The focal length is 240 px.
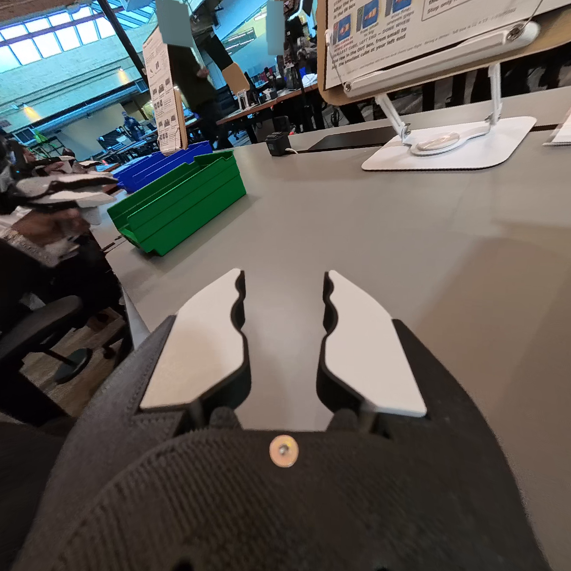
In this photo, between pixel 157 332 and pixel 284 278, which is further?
pixel 284 278

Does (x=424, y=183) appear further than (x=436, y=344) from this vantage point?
Yes

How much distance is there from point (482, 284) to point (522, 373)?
0.275ft

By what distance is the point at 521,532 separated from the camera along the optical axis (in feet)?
0.144

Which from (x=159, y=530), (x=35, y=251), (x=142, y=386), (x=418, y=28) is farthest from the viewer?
(x=35, y=251)

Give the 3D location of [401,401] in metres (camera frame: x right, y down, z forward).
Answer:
(0.031, 0.031, 0.065)

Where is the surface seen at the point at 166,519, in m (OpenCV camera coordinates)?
(-0.020, 0.040, 0.041)

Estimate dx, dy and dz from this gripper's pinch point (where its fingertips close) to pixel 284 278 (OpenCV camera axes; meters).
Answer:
(-0.002, -0.003, 0.180)

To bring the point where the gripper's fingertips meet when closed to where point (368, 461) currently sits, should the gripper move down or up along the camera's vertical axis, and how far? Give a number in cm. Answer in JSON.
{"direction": "down", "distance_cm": 4.3}

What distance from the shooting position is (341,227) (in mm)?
363

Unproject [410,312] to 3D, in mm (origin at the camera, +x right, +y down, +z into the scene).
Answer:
(116, 25, 223)

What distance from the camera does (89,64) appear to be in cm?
494.1

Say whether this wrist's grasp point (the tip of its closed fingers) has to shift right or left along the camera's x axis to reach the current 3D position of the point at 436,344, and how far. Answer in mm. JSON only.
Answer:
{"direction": "right", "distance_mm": 123}

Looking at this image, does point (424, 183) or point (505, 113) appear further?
point (505, 113)

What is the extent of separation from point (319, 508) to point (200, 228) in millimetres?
587

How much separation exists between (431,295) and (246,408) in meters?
0.202

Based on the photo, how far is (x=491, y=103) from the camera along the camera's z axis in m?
0.478

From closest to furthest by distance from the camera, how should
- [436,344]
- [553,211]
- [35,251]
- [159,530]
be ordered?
[159,530]
[436,344]
[553,211]
[35,251]

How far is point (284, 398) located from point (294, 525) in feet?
0.582

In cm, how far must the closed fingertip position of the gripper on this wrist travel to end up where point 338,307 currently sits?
5.4

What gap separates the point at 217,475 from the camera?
4.7 centimetres

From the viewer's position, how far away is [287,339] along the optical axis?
253 mm

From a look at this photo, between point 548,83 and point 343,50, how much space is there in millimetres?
2019

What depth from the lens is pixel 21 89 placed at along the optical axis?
457.8cm

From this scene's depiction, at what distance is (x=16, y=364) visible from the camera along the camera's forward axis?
0.376 meters

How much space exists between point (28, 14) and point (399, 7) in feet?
22.639

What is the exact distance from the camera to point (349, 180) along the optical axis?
0.466 metres
